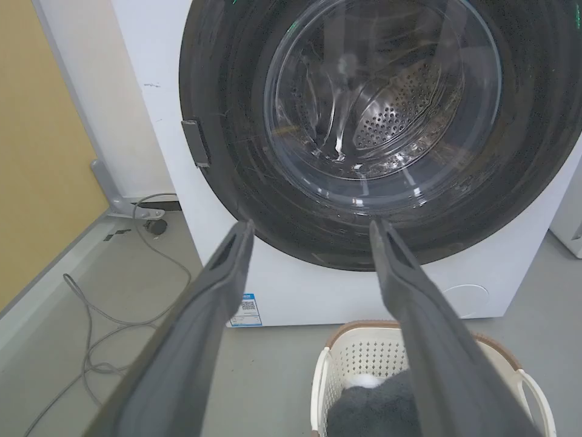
what is distance of the white washing machine at (x=151, y=73) to the camera
Measure in meters. A rough figure will do. Leave out the unit. 0.37
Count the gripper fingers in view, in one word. Two
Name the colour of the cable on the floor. Grey
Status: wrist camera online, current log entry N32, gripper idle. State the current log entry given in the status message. N32
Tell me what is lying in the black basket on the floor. The basket is actually white with a brown rim, and it has a dark grey fluffy item in it.
